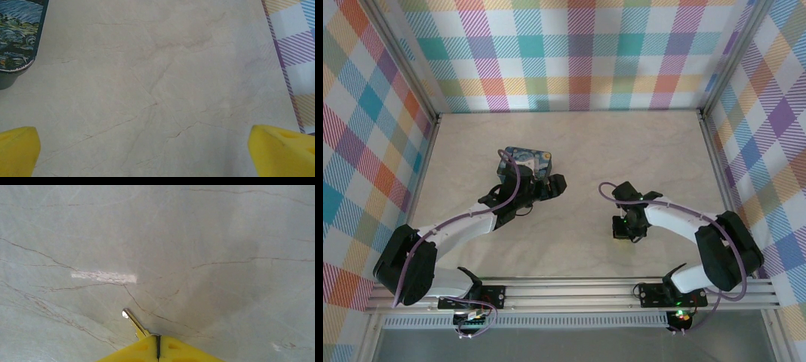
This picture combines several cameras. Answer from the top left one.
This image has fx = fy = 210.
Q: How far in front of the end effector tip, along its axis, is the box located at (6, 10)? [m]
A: Approximately 0.058 m.
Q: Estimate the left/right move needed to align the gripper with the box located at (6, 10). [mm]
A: For the box located at (6, 10): 82 mm to the left.
